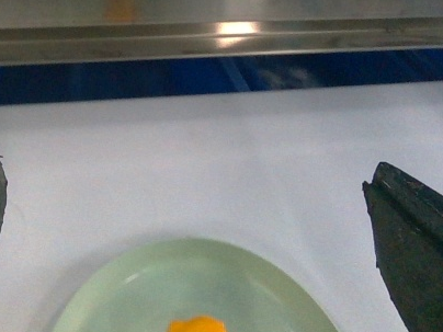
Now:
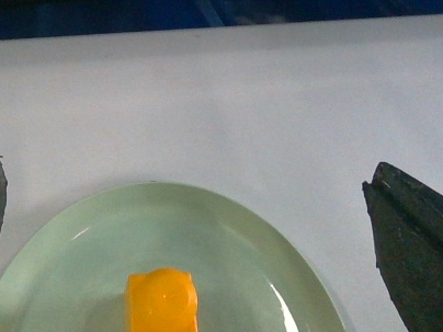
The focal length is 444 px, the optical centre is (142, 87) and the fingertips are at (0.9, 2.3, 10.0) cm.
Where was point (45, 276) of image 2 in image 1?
[93, 321]
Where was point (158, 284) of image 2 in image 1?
[195, 331]
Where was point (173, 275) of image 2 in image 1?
[209, 323]
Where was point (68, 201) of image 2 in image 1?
[112, 253]
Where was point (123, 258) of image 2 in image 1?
[163, 306]
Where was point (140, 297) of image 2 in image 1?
out of view
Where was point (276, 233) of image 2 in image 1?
[300, 289]
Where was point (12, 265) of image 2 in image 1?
[65, 311]
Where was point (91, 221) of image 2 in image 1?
[133, 273]
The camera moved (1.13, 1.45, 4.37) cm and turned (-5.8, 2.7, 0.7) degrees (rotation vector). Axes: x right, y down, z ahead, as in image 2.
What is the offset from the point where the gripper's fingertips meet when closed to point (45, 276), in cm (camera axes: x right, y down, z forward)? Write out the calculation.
In image 1: (93, 321)
Lens distortion: small
Without the rotation = (93, 321) rotated by (5.8, -2.7, -0.7) degrees = (77, 268)
Parallax in x = 77 - 45 = 32 px
Pixels from centre = 77 - 142 = -65 px
Depth = (focal length · move right - pixels from centre · move ahead) / parallax = (444 · 1.13 - (-65) · 4.37) / 32 = (501.72 - (-284.05)) / 32 = 785.77 / 32 = 24.6 cm
Right of the camera = (x - centre x) · depth / focal length = (45 - 142) · 24.6 / 444 = -5.4 cm
Down from the camera = (y - centre y) · depth / focal length = (276 - 87) · 24.6 / 444 = 10.5 cm
From the fingertips = (right, down, depth) - fingertips = (-5.4, 10.5, 24.6) - (0.9, 2.3, 10.0) = (-6.3, 8.2, 14.6) cm
Would the fingertips close on that exact spot? no
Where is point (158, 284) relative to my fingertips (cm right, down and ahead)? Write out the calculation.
In image 1: (195, 331)
Lens distortion: small, but there's too little parallax to triangulate reliably
Depth ≈ 19.4 cm
Right of the camera = (x - centre x) · depth / focal length = (158 - 142) · 19.4 / 444 = 0.7 cm
Down from the camera = (y - centre y) · depth / focal length = (284 - 87) · 19.4 / 444 = 8.6 cm
From the fingertips = (right, down, depth) - fingertips = (0.7, 8.6, 19.4) - (0.9, 2.3, 10.0) = (-0.2, 6.3, 9.4) cm
Would the fingertips close on that exact spot? no
